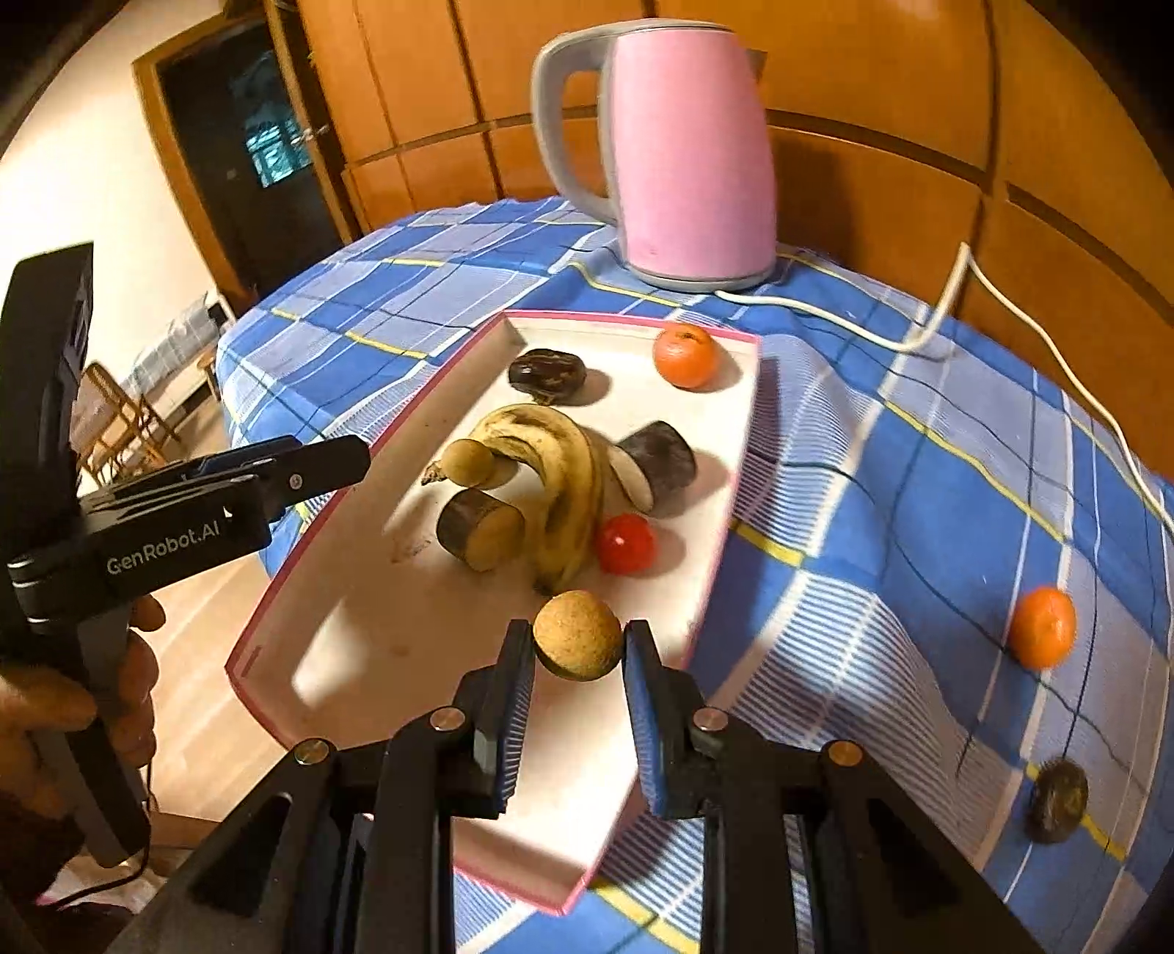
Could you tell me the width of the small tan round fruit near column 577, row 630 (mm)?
My estimate is 22 mm.
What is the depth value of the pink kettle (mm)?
Close to 236 mm.
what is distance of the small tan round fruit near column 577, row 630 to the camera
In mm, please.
It's 110 mm away.
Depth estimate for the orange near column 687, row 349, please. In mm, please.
239 mm from the camera.
